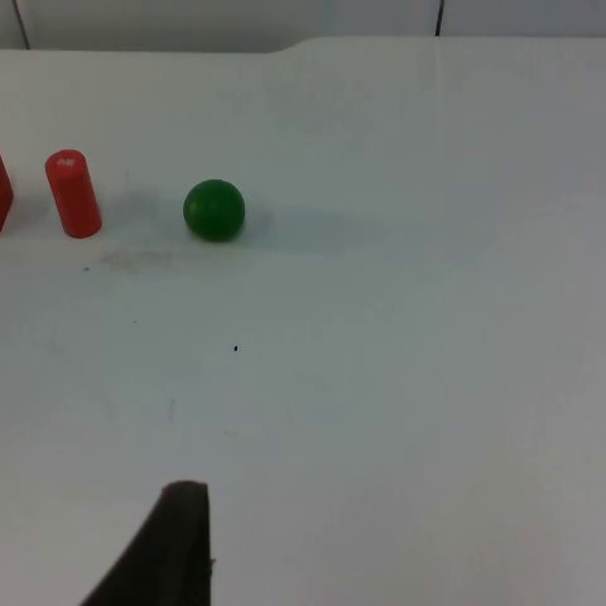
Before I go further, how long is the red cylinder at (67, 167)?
6.6 centimeters

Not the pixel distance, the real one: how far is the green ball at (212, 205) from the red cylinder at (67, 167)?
10.3 centimeters

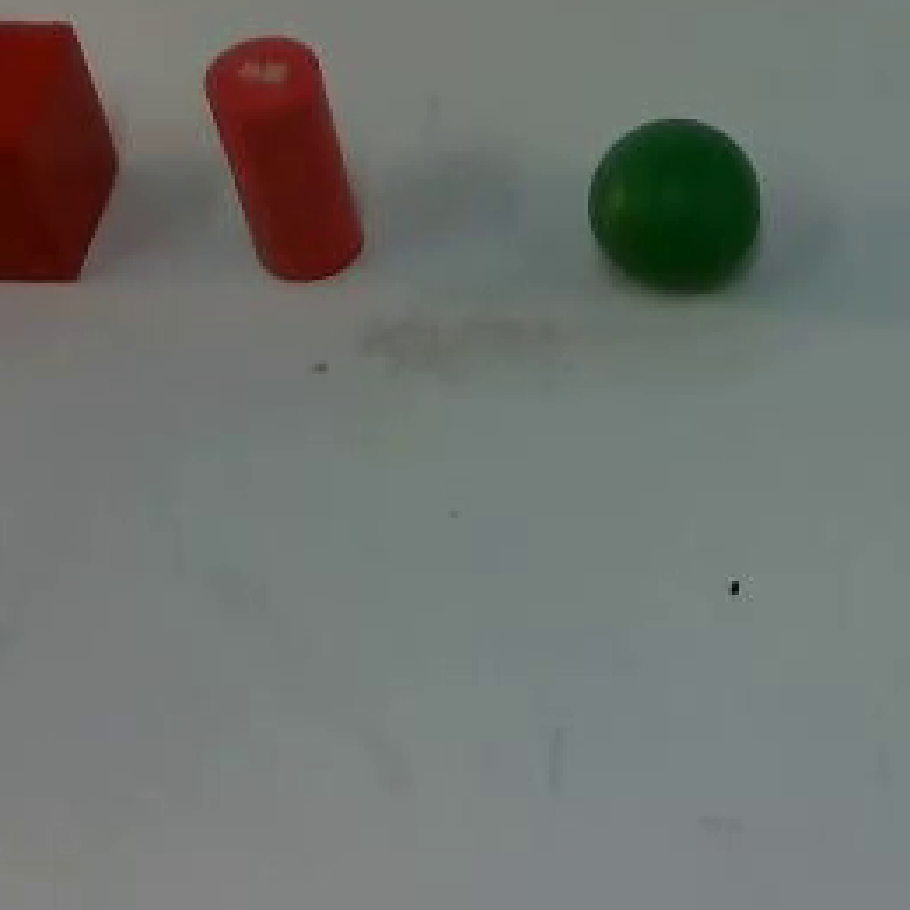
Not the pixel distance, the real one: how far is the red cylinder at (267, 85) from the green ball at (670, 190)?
10.3 centimeters

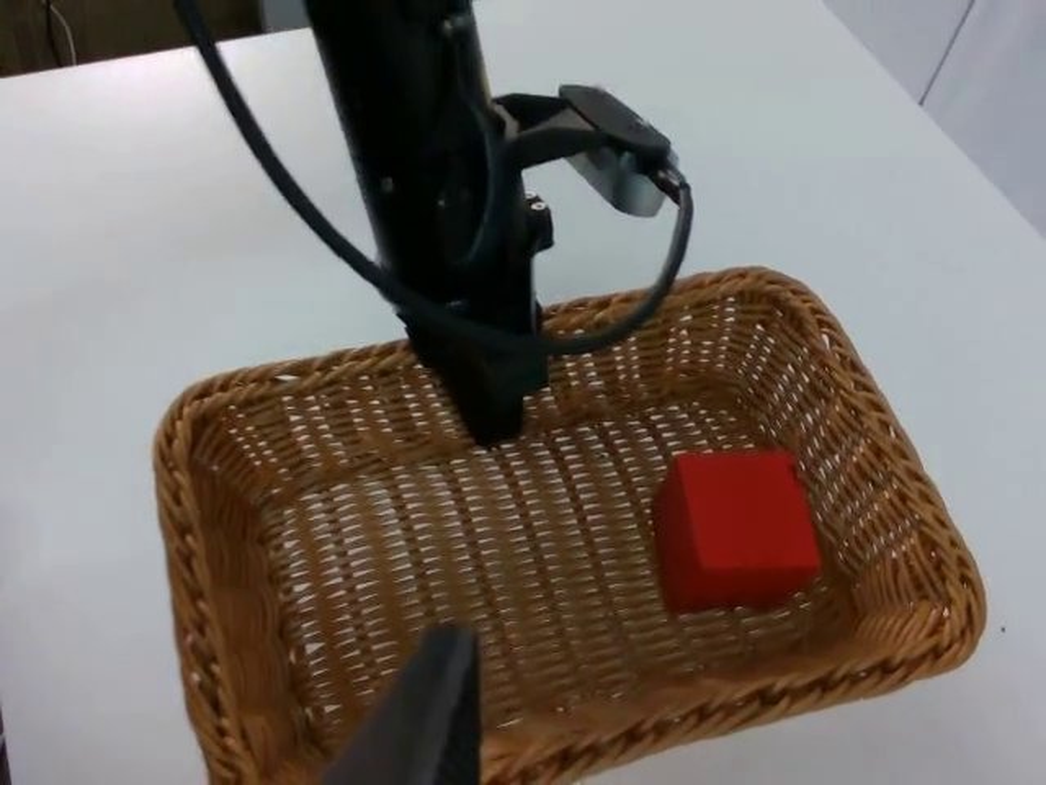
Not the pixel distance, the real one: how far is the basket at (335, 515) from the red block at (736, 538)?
19.8 centimeters

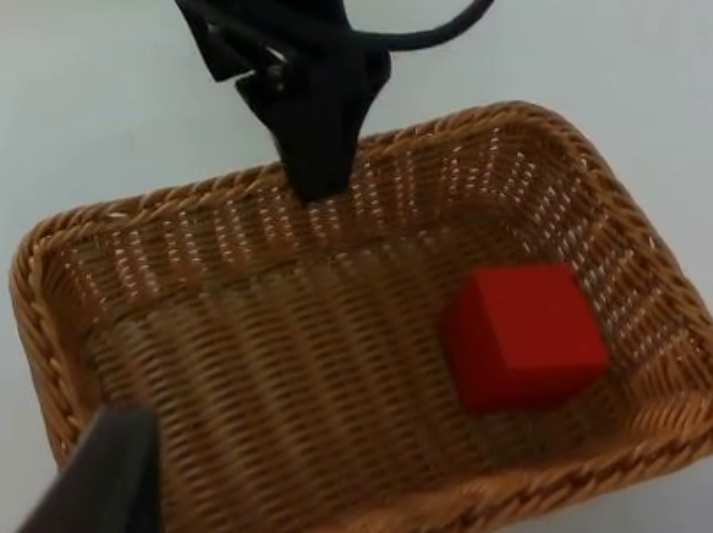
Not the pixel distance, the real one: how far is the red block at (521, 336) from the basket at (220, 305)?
14.1 centimeters

